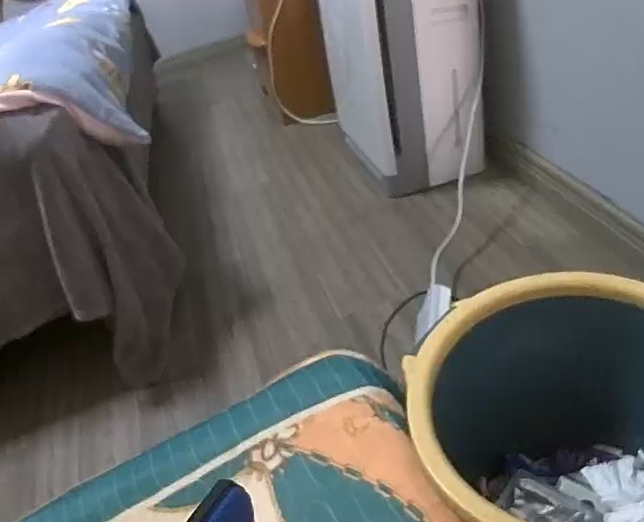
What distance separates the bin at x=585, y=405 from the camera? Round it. Around 48 centimeters.
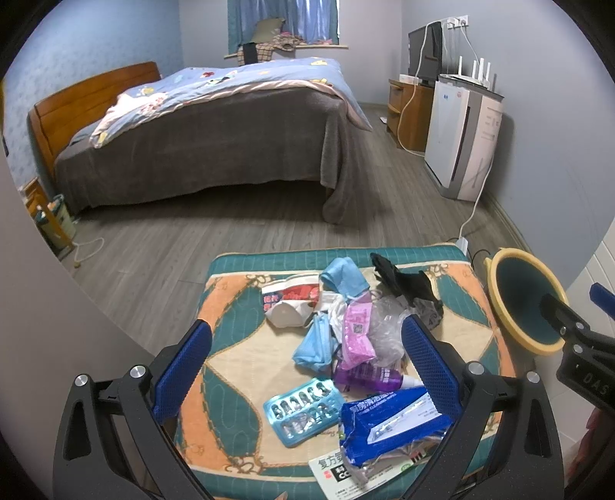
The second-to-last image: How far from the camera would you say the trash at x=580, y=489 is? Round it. Around 42 centimeters.
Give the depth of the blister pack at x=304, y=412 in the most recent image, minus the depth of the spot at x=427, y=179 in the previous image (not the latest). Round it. -90 centimeters.
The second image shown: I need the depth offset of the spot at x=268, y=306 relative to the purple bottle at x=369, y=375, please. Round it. Around 9 centimeters.
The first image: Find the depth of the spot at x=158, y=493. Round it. Around 38 centimeters.
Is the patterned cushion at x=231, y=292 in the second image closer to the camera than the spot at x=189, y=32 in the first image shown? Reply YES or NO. YES.
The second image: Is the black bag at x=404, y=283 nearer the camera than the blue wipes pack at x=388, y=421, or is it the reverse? The blue wipes pack.
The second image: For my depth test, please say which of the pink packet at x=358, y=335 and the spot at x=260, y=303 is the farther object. The spot at x=260, y=303.
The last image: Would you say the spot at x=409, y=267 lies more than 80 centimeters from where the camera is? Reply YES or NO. NO.
